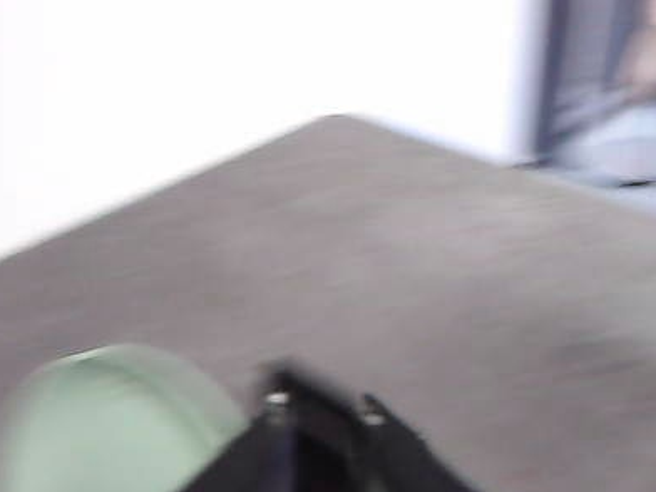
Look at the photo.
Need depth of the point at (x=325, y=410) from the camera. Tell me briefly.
Looking through the camera, the point at (x=325, y=410) is about 0.519 metres away.
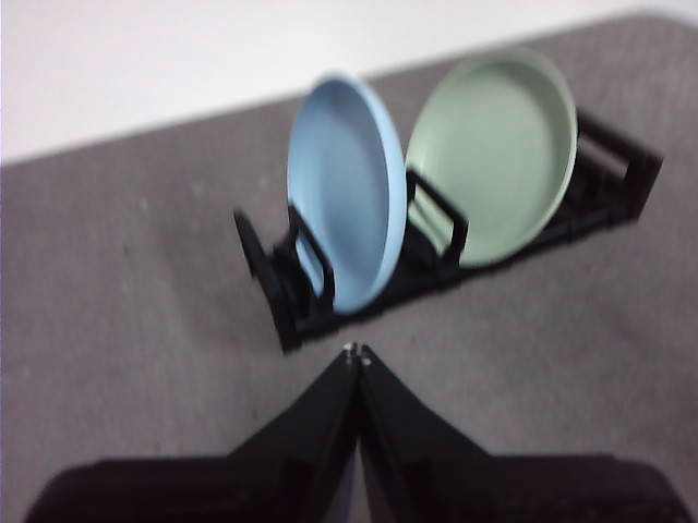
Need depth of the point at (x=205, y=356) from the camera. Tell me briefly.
Looking through the camera, the point at (x=205, y=356) is about 0.434 metres away.
